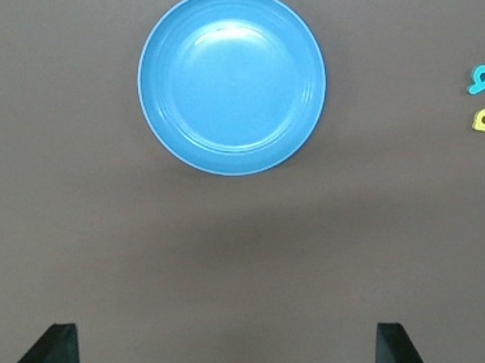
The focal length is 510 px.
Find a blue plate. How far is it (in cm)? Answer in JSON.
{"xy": [232, 77], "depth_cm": 54.4}
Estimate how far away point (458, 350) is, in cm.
61.6
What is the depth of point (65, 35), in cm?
54.2
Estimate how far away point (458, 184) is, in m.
0.575
